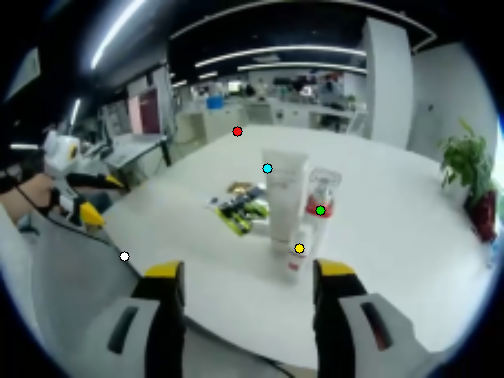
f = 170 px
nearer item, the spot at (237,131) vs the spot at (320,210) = spot at (320,210)
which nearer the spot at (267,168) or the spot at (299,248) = spot at (299,248)
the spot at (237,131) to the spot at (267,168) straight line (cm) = 96
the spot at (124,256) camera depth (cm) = 29
